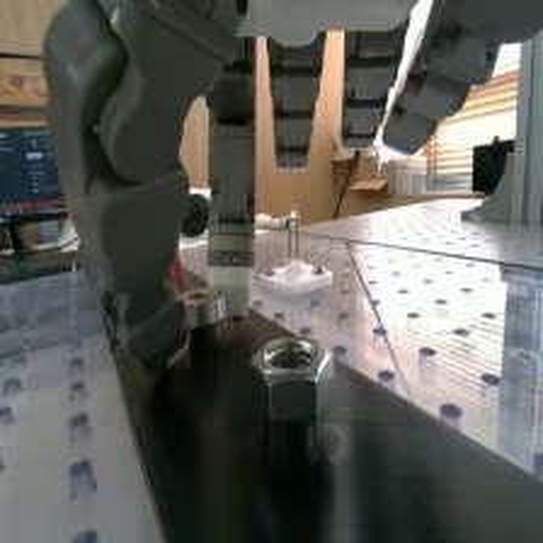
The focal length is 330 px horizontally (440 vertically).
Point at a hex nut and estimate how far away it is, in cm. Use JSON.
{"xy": [292, 376], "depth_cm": 7.6}
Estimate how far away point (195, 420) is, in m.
0.099
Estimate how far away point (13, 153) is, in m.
0.835
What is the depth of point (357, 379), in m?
0.110
